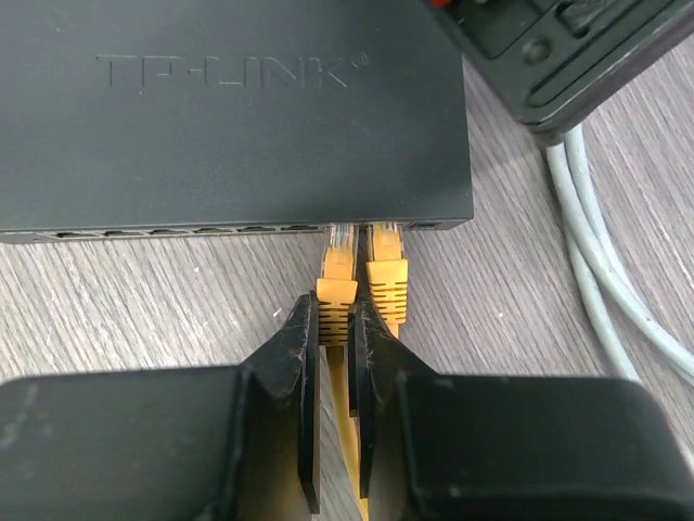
depth separation the surface at (178, 148) to the surface at (293, 279): 3.3 centimeters
depth separation the surface at (658, 420) to the surface at (111, 33): 8.9 centimeters
depth separation the surface at (58, 104) to the surface at (269, 280): 3.6 centimeters
